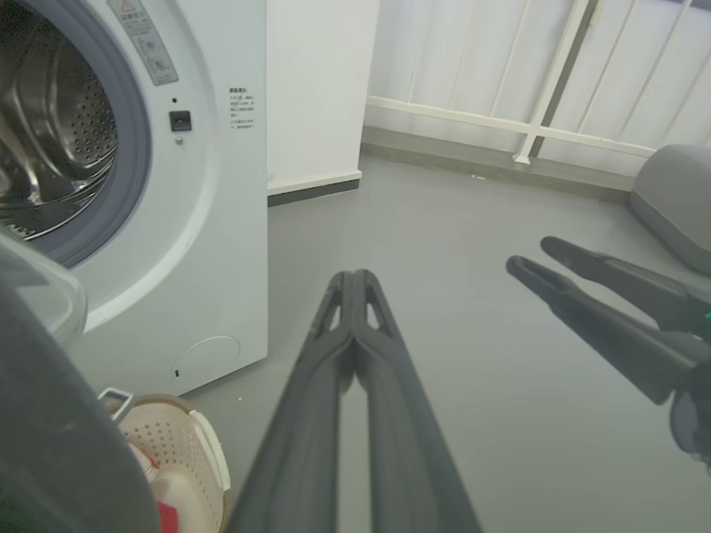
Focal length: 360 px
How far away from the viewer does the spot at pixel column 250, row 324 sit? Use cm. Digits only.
63.5
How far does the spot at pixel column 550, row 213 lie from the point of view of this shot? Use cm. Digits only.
147.7
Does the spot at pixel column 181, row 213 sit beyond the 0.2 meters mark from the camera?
Yep.
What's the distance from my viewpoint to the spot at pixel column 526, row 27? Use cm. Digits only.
151.1
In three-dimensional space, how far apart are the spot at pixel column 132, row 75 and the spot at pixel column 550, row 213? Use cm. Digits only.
152.7
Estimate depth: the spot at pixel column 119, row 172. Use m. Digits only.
0.401
